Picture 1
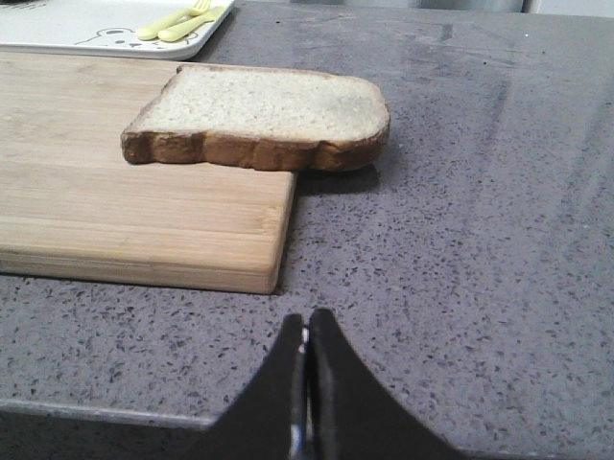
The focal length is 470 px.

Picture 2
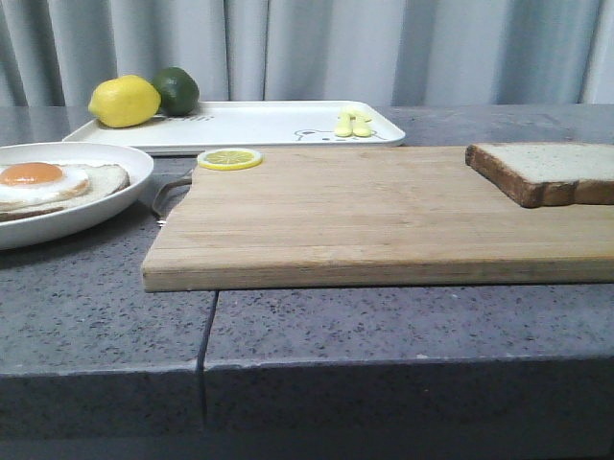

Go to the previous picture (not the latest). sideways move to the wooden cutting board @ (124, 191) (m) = 0.089 left
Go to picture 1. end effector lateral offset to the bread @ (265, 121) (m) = 0.025 left
